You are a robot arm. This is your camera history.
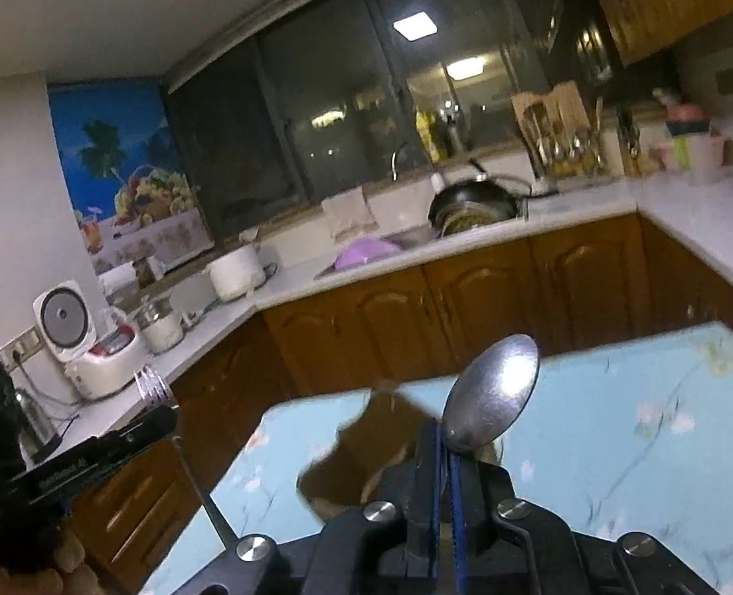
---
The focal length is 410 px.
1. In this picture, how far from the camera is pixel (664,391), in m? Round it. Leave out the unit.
0.35
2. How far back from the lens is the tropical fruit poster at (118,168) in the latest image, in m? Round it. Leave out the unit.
1.71
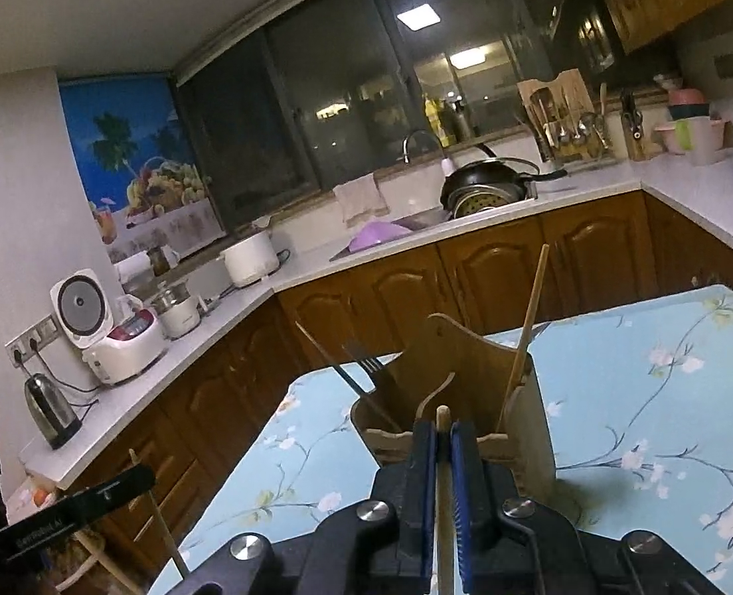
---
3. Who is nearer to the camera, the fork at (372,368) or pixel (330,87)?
fork at (372,368)
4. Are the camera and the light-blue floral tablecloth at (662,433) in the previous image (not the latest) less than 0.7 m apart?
Yes.
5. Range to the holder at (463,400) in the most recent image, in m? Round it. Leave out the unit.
0.32
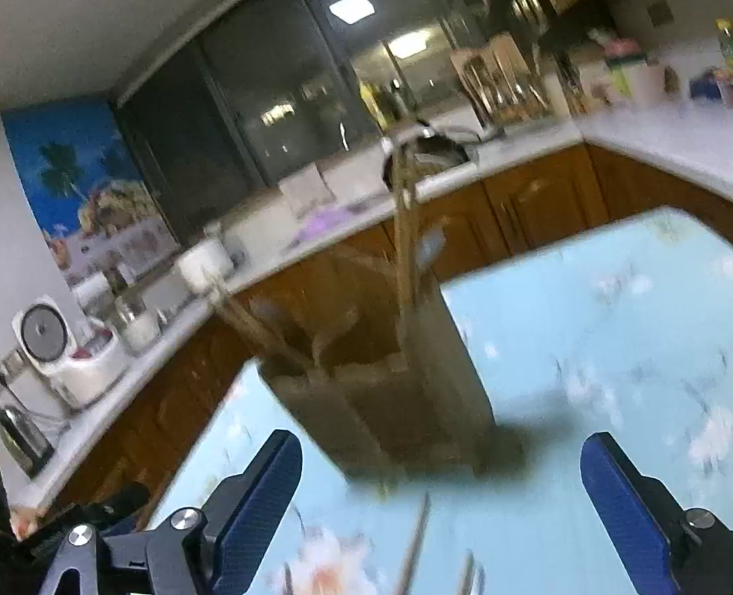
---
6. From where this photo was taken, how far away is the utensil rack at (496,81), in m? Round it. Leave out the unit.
1.25
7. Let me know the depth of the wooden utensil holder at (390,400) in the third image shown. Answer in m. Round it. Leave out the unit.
0.25
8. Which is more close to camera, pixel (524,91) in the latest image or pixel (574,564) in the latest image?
pixel (574,564) in the latest image
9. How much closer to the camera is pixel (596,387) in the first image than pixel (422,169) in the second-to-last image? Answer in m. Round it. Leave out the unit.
1.25
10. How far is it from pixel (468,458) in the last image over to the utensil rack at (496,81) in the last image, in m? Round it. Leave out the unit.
1.39
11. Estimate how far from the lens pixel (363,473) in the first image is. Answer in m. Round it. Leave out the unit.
0.31
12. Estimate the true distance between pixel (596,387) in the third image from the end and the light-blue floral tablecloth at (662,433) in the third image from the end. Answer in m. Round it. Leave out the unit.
0.11
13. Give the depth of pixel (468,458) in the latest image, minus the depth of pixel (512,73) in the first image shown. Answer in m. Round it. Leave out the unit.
-1.21
